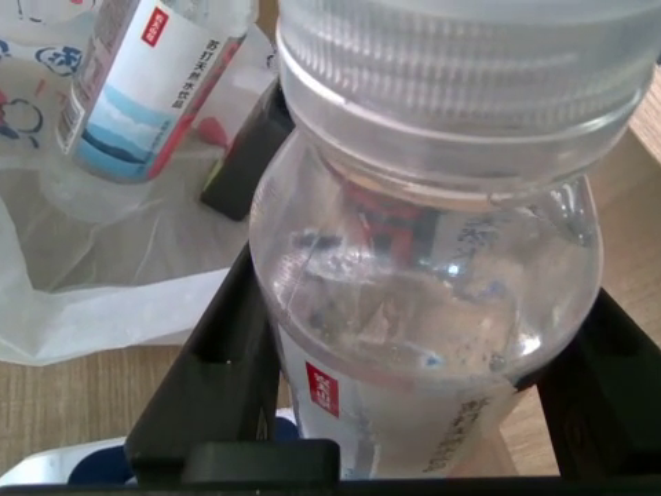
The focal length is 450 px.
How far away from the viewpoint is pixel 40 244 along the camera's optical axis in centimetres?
25.1

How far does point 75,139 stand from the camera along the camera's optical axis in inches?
9.93

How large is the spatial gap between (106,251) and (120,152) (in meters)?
0.06

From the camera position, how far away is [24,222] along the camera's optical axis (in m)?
0.25

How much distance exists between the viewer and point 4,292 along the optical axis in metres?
0.20

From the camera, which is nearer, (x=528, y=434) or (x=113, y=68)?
(x=113, y=68)

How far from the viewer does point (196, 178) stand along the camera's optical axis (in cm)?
33.8

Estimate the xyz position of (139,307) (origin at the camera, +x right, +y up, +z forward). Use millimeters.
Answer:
(-87, -27, 211)

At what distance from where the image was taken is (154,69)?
0.691ft

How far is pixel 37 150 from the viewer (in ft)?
0.92

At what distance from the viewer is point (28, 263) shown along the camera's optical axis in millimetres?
243

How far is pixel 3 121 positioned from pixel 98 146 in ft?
0.24

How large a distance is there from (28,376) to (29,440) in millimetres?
29

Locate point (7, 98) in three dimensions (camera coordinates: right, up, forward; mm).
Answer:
(-194, 90, 279)

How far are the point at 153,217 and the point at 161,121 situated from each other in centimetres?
8.6

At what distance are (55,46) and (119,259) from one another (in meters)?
0.14

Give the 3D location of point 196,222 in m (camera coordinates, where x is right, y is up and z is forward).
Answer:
(-0.093, 0.018, 0.318)

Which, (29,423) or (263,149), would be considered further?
(263,149)

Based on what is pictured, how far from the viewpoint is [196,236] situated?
0.31m

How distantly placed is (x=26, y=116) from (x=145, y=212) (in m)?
0.09

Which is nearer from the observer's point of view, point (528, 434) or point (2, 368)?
point (2, 368)
